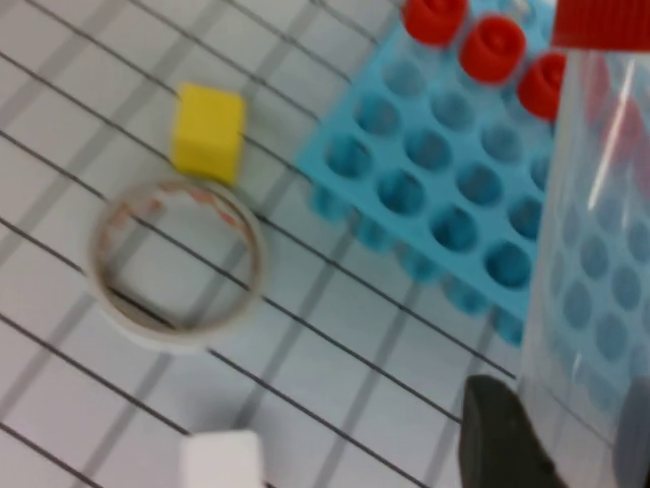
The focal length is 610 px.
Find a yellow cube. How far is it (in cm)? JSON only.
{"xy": [210, 116], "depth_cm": 35.1}
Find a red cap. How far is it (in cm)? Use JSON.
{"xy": [493, 50], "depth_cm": 38.4}
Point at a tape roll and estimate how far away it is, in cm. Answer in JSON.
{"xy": [143, 200], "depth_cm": 35.3}
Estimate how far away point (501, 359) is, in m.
0.36
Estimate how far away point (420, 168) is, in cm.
35.3
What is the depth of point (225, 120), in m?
0.35
